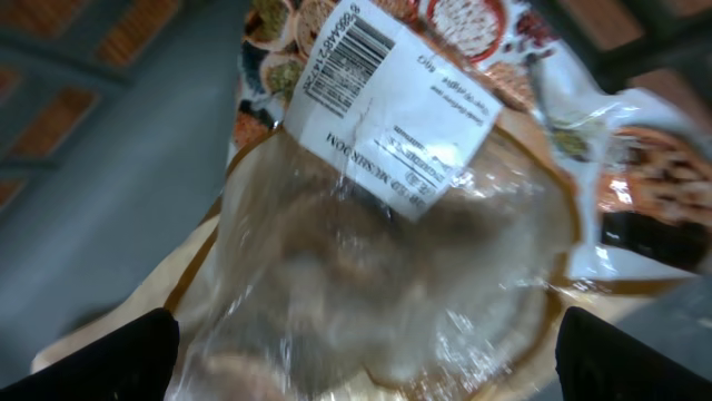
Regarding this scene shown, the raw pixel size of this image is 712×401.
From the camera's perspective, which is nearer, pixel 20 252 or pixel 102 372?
pixel 102 372

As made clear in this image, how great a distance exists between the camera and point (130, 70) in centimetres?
11.1

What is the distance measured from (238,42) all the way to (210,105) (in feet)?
0.08

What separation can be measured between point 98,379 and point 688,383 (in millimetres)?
106

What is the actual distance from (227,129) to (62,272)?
86mm

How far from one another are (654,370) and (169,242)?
14.5 cm

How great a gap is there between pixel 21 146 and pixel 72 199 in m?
0.03

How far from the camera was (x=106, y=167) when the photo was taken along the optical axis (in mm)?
128

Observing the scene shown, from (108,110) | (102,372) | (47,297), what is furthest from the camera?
(47,297)

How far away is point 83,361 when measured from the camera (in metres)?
0.07

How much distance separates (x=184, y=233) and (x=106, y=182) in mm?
33

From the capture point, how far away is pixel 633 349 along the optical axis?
70 mm

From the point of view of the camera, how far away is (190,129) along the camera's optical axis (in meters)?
0.13

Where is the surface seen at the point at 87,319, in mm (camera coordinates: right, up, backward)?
(-107, -47, -142)

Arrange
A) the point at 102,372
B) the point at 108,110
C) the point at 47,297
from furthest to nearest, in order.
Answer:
the point at 47,297 → the point at 108,110 → the point at 102,372

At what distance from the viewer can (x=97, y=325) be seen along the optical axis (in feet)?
0.46

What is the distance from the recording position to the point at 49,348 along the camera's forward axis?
144mm

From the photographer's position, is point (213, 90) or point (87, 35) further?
point (213, 90)

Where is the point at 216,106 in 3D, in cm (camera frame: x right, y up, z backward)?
(-5.0, 3.4, -12.8)

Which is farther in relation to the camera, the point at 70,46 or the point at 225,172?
the point at 225,172

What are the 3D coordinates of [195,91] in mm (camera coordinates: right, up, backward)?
(-57, 38, -126)

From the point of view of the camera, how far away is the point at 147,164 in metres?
0.13

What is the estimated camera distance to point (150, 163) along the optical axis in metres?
0.13
